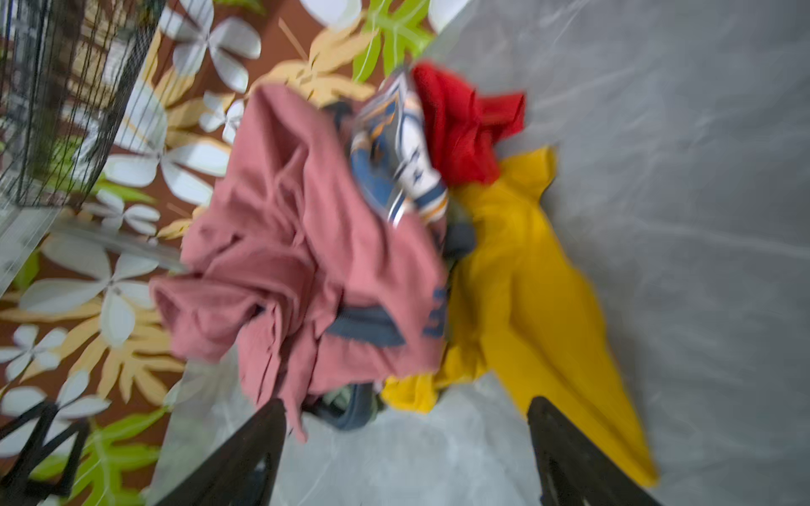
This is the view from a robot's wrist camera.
Measured left/right from the fingertips, the sage-green cloth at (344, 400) sits 0.05 m to the left.
The along-axis distance from the fingertips to the sage-green cloth works out to 0.10 m.
